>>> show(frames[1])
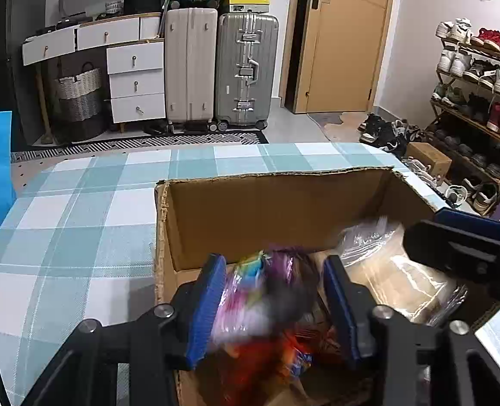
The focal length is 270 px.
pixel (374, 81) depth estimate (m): 2.21
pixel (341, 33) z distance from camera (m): 1.86
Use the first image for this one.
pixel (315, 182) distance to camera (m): 0.25
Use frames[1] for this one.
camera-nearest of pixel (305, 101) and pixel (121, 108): pixel (121, 108)
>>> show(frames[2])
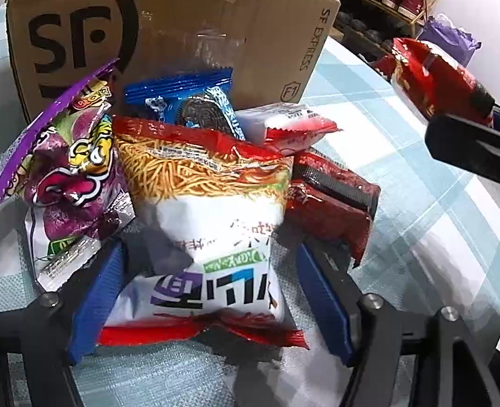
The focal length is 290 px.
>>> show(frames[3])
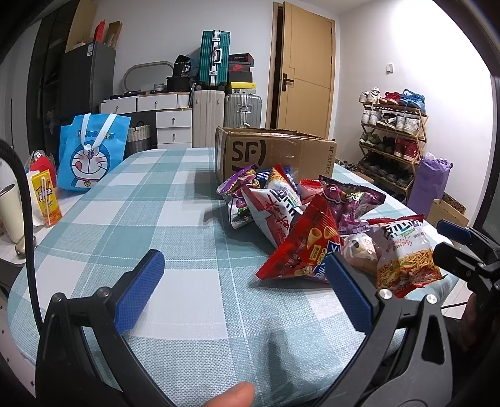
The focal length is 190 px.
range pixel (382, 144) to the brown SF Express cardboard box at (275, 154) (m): 2.15
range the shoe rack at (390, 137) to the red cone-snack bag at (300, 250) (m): 2.32
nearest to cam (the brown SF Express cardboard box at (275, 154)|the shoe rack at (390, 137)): brown SF Express cardboard box
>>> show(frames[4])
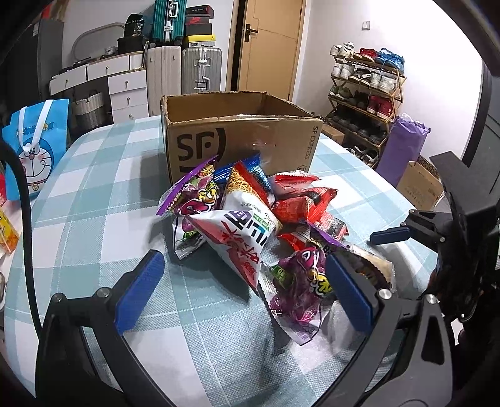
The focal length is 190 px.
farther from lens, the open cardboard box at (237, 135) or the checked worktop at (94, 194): checked worktop
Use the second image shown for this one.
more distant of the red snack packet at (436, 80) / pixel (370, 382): red snack packet at (436, 80)
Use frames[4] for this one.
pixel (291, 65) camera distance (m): 2.22
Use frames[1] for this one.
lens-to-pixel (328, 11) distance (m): 1.71
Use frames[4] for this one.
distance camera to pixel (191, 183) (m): 0.22
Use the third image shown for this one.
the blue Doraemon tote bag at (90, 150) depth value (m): 0.51
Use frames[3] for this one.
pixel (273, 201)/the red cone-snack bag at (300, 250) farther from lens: pixel (273, 201)
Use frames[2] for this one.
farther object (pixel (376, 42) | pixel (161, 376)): pixel (376, 42)
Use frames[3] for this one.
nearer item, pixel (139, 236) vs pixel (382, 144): pixel (139, 236)
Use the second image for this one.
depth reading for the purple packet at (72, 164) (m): 0.11
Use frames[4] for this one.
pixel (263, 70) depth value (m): 2.14
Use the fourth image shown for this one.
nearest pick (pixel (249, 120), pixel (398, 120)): pixel (249, 120)
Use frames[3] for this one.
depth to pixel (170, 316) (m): 0.14
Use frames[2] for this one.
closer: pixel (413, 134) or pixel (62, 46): pixel (62, 46)
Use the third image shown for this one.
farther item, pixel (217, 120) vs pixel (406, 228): pixel (217, 120)
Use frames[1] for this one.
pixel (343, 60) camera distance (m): 2.02
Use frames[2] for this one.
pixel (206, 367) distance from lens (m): 0.14
